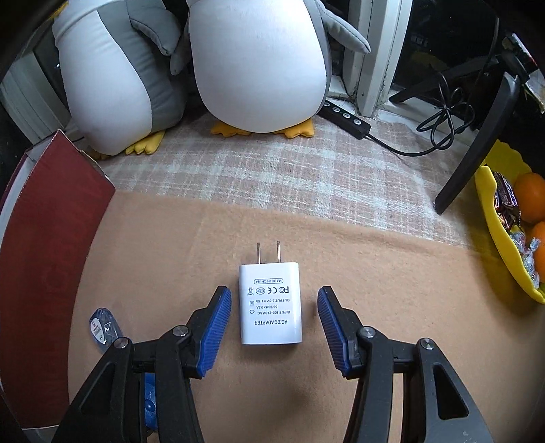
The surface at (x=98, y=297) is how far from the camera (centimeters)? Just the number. 13.9
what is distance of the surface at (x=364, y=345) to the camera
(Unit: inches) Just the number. 2.8
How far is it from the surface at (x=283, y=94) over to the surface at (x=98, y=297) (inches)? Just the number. 9.4
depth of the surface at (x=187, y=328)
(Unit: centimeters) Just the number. 7.8
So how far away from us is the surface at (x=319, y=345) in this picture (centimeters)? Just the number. 12.1
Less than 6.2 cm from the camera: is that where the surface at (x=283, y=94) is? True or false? false
